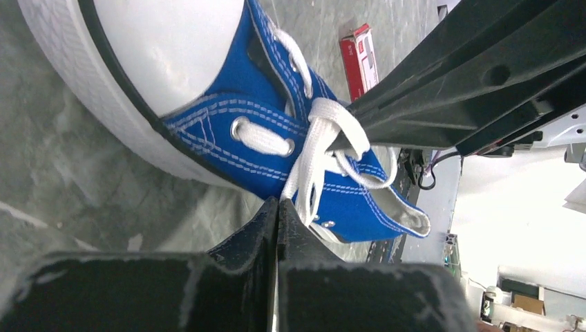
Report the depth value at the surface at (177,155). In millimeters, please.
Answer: 114 mm or so.
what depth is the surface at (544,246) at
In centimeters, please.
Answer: It's roughly 159.5 cm from the lens.
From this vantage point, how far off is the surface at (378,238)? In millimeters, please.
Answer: About 213 mm.
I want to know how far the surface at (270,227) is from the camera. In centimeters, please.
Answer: Looks like 10.4 cm.
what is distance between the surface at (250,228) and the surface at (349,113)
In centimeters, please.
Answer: About 7.2 cm, straight-line.
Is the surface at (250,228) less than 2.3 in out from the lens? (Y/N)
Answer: N.
